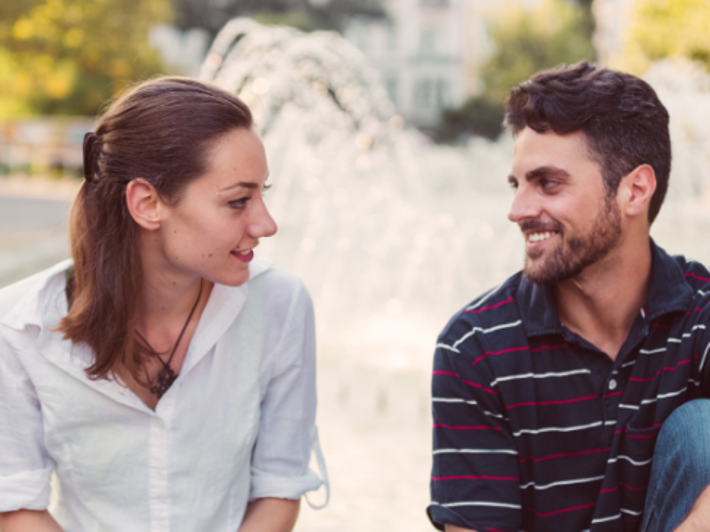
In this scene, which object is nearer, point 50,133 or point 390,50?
point 50,133

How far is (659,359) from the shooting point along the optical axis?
2.24 metres

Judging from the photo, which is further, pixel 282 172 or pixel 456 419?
pixel 282 172

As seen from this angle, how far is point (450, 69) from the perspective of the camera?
6840 centimetres

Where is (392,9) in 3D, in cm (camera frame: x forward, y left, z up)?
(6810, -204, 1408)

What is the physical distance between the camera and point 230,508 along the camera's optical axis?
241 cm

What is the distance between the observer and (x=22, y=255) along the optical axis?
42.3ft

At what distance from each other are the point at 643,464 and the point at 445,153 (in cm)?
3140

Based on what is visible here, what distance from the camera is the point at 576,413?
222 centimetres

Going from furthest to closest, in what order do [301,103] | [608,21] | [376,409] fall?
[608,21]
[301,103]
[376,409]

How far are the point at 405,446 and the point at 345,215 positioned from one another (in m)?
11.2

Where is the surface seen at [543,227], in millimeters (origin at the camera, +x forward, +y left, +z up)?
(2305, -353, 72)

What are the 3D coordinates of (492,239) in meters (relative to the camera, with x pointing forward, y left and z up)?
(10.93, -1.22, 0.24)

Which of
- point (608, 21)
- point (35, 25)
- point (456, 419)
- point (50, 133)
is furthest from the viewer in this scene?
point (608, 21)

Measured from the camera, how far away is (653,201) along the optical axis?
237 centimetres

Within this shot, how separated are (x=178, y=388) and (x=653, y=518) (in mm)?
902

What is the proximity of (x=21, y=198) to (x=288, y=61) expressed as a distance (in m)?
13.9

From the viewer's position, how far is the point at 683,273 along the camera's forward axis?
2338mm

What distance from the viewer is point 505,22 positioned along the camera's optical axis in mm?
50758

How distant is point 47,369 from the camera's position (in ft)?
7.57

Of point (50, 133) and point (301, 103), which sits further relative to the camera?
point (50, 133)

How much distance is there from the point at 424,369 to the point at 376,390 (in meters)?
0.60

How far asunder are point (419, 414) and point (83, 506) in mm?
3835
